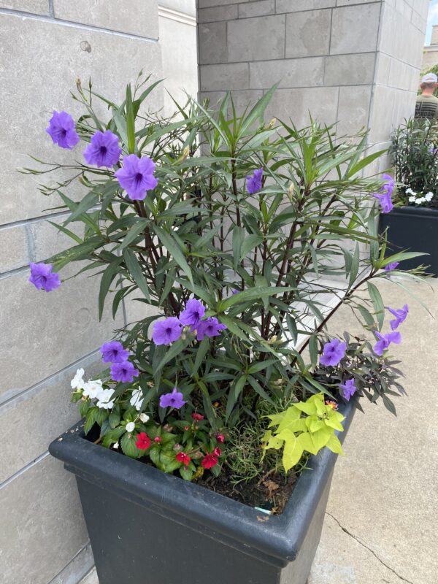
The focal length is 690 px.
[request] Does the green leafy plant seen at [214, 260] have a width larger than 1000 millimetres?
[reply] No
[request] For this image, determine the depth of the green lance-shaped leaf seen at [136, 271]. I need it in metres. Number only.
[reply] 1.348
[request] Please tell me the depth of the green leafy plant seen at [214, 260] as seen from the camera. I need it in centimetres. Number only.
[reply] 160.7
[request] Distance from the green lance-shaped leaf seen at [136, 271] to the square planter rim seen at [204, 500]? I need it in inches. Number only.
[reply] 19.7
